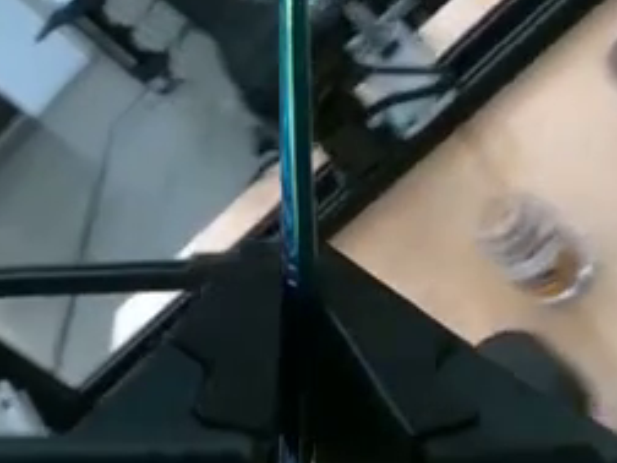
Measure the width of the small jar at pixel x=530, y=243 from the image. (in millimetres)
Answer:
37 mm.
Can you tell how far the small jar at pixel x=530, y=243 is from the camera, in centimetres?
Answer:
40.0 cm.
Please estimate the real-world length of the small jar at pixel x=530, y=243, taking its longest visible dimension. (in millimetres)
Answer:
66 mm.
